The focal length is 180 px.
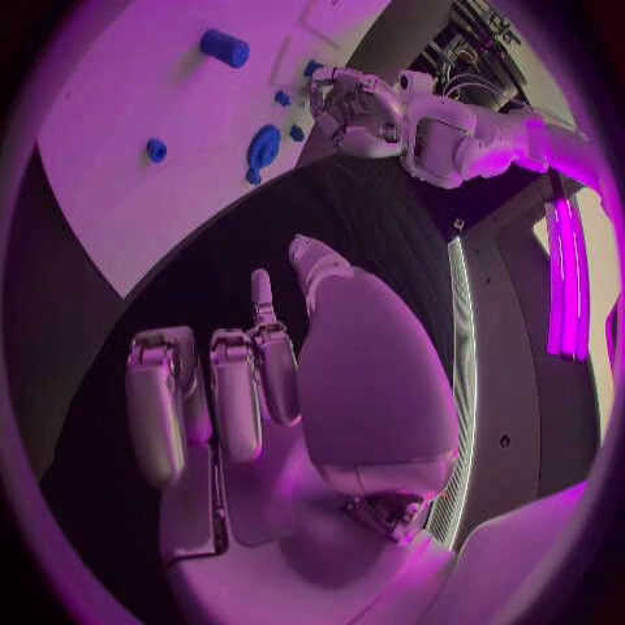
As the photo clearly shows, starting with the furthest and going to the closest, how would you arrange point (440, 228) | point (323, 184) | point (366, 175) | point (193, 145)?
point (440, 228) → point (366, 175) → point (323, 184) → point (193, 145)

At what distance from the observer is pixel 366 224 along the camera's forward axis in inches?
41.99

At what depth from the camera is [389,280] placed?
1027 mm

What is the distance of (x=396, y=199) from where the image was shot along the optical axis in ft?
4.918

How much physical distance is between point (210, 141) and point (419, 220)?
221.9 cm

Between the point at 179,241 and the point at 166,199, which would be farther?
the point at 179,241

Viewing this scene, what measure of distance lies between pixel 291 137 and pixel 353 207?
90.2 centimetres

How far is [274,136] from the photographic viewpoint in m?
0.197

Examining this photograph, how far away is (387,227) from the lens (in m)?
1.210

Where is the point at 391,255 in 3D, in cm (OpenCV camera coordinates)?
(58.1, -31.6, 112.2)

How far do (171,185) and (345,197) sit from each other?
3.611 ft

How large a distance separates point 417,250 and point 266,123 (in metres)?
1.634

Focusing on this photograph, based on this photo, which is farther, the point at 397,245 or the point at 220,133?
the point at 397,245

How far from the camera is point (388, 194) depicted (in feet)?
4.696

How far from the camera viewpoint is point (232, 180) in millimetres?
218

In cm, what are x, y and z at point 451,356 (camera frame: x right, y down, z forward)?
(131.1, 32.0, 127.5)

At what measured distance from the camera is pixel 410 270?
122.2 cm

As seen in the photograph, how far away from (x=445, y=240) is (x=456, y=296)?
964 mm

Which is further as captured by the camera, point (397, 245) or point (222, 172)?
point (397, 245)

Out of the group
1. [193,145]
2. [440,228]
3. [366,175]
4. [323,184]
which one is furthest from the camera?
[440,228]

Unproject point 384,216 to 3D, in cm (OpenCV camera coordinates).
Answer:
(61.0, -60.9, 124.1)

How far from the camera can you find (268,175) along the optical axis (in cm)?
29.7

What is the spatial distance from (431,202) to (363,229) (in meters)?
2.056
